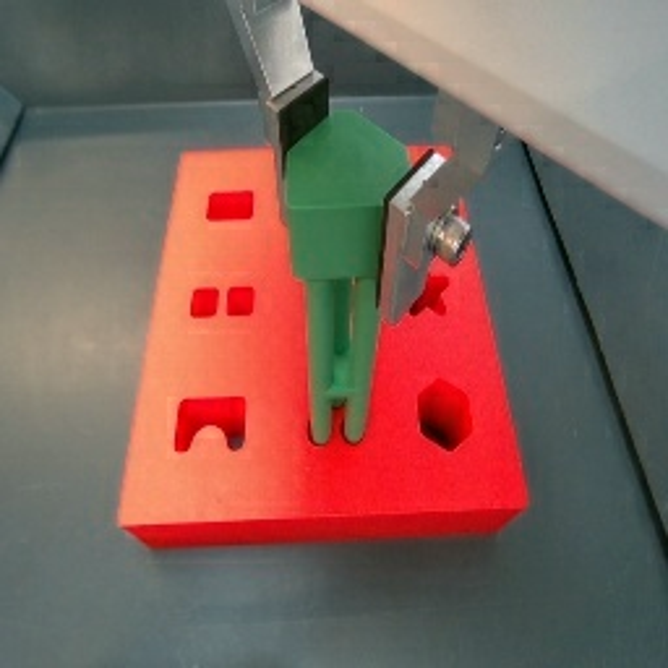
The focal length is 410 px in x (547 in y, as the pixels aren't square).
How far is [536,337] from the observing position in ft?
1.084

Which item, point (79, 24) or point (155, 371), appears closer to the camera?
point (155, 371)

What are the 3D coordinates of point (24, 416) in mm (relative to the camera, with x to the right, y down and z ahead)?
(-222, 45, 296)

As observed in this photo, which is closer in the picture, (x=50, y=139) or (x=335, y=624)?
(x=335, y=624)

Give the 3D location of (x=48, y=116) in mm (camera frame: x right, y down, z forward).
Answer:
(-300, -176, 434)

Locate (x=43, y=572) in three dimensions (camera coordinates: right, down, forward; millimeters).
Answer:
(-179, 113, 254)

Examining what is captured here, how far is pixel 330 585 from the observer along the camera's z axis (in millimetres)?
254

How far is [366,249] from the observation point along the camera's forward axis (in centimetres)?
13.2

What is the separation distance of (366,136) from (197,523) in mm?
176

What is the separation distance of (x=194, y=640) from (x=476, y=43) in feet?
0.874

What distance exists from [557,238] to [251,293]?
0.932 feet

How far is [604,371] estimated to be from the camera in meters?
0.319

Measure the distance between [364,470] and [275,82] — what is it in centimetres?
16.4

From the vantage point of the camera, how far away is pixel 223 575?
255mm

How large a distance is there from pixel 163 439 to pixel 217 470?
3.7 centimetres

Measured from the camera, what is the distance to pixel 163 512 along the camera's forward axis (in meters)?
0.223

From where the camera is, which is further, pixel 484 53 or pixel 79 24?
pixel 79 24

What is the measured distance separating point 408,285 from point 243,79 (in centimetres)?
38.3

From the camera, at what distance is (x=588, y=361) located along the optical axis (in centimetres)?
32.2

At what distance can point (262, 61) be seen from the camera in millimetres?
121

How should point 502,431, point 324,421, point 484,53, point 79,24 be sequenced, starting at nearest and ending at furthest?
1. point 484,53
2. point 324,421
3. point 502,431
4. point 79,24

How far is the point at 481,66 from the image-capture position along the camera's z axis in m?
0.069

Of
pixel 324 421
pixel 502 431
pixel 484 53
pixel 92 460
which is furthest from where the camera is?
pixel 92 460
